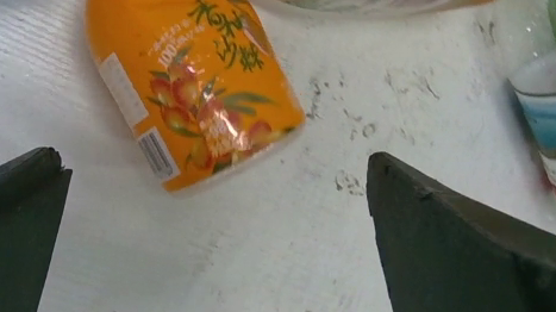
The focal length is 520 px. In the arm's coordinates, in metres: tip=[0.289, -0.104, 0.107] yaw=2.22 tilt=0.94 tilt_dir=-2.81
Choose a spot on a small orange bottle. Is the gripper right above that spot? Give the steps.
Small orange bottle: at (189, 68)
Going straight down, the gripper lands at: (181, 150)
Gap right in the image ≈ 0.003 m
Gap up in the image ≈ 0.028 m
Image right, in the arm's axes = (cos(yaw), sin(yaw)) = (cos(2.22), sin(2.22)) = (-0.605, 0.797)
Image up, in the arm's axes = (-sin(yaw), cos(yaw)) = (-0.797, -0.605)
Move = gap right × image right + gap up × image up = 0.003 × (-0.605, 0.797) + 0.028 × (-0.797, -0.605) = (-0.024, -0.015) m
Goal = tip + move = (0.289, -0.104) + (-0.024, -0.015) = (0.265, -0.119) m
Length of the move = √((-0.024)² + (-0.015)²) = 0.028 m
Lined up (within 0.02 m)? 0.028 ≥ 0.02, so no
